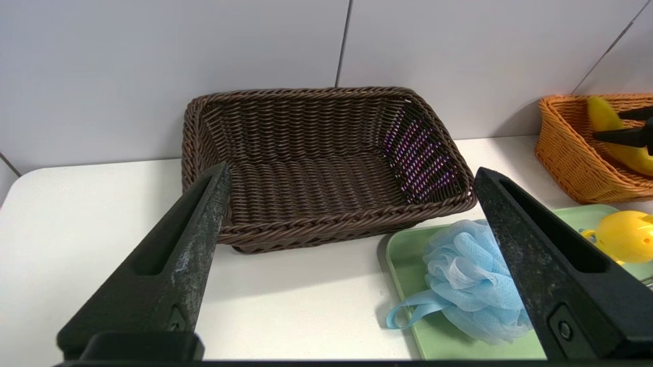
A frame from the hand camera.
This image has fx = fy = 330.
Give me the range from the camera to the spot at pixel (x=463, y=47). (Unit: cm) ~41 cm.
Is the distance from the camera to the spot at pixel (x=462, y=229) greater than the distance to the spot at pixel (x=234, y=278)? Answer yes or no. No.
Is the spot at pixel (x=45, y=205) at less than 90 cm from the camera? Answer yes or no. Yes.
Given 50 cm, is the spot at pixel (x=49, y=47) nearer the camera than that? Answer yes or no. Yes.
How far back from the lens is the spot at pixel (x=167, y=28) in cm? ~32 cm.
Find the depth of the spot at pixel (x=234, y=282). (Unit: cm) ~35 cm.
